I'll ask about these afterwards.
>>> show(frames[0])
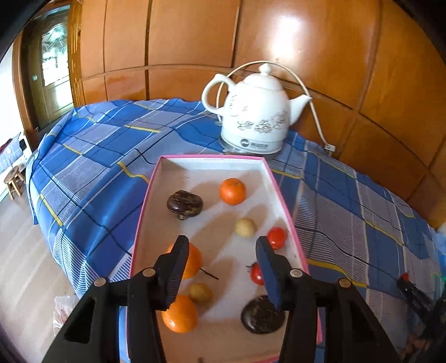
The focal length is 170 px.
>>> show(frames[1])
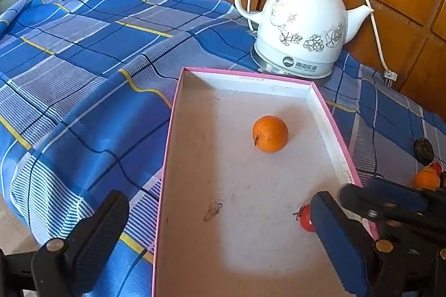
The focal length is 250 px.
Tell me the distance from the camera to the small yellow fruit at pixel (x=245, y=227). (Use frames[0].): 20.7cm
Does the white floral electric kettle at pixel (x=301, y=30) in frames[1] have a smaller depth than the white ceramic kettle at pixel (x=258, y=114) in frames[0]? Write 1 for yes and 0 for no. 0
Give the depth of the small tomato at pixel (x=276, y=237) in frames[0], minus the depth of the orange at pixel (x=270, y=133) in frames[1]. -5.1cm
